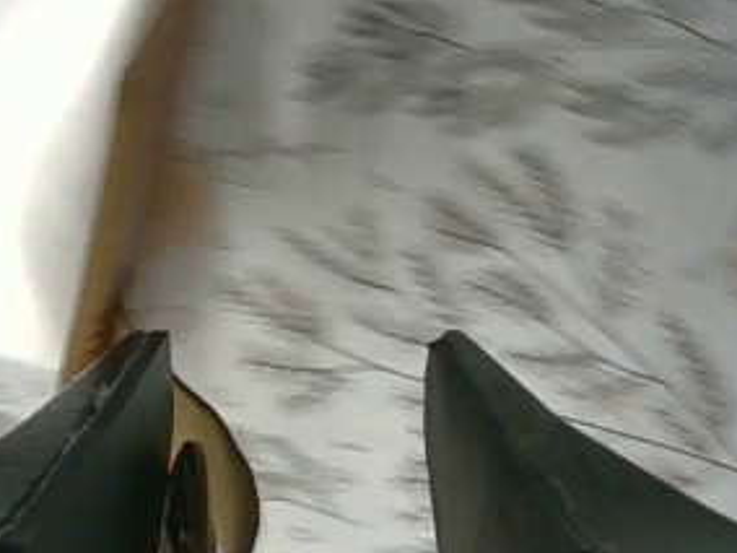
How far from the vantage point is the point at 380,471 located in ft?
0.79

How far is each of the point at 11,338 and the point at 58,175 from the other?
4.2 centimetres

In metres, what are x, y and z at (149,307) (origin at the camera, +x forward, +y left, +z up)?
(0.241, 0.048, -0.007)

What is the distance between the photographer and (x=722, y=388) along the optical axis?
0.21 metres

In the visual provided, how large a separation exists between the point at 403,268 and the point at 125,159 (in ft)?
0.20

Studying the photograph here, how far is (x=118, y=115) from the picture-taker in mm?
217

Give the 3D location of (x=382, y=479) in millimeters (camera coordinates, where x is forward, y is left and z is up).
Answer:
(241, -3, -43)

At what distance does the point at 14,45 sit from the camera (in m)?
0.21

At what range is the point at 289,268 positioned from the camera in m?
0.23

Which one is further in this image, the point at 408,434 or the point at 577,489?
the point at 408,434

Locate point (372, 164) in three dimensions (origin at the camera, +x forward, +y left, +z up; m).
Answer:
(0.212, 0.000, 0.021)

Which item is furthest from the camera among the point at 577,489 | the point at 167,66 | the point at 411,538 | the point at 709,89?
the point at 411,538

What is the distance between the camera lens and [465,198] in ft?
0.69

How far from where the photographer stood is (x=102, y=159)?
221mm

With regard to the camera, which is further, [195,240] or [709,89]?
[195,240]

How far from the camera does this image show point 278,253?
8.89 inches

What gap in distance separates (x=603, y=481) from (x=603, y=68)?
11.3 cm

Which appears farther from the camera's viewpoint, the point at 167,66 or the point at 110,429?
the point at 167,66

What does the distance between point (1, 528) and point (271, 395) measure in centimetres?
16.0

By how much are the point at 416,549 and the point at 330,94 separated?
101mm

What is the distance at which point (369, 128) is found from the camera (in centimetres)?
20.9

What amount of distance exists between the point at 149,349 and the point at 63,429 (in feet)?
0.10

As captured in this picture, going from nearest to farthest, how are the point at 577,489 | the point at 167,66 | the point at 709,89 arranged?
1. the point at 577,489
2. the point at 709,89
3. the point at 167,66
